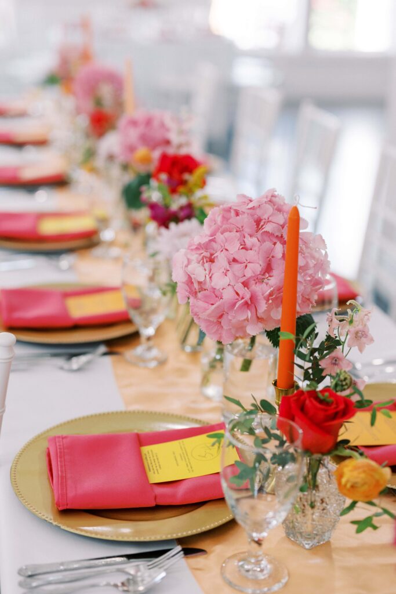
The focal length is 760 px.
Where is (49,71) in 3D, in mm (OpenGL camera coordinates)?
(-912, 1384, -4680)

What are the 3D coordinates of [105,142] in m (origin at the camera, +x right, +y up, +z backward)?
(-0.27, 0.45, -2.22)

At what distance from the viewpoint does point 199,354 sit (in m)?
1.49

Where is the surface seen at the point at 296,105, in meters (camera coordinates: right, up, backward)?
(1.45, 2.82, -11.20)

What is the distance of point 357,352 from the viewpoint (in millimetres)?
1512

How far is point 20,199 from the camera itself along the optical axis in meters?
2.63

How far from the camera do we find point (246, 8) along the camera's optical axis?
11.2m

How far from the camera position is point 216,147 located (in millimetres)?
7758

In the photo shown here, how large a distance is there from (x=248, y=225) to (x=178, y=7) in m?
9.82

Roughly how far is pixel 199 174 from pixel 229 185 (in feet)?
4.58

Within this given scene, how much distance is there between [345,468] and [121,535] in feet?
0.98

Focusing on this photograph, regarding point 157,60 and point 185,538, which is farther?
point 157,60

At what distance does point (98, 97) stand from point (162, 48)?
6097 mm

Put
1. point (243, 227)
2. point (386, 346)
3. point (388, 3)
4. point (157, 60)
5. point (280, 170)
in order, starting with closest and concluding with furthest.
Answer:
point (243, 227), point (386, 346), point (280, 170), point (157, 60), point (388, 3)

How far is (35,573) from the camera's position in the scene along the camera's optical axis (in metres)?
0.83

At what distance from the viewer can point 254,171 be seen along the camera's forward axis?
362 centimetres

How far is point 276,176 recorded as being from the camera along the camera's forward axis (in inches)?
249

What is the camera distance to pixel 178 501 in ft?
3.14

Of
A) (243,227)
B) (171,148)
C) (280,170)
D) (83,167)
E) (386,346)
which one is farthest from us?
(280,170)

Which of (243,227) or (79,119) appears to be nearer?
(243,227)

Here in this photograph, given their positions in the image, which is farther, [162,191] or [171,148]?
[171,148]

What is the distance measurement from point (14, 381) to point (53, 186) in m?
1.65

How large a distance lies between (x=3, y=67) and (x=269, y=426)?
7.55 meters
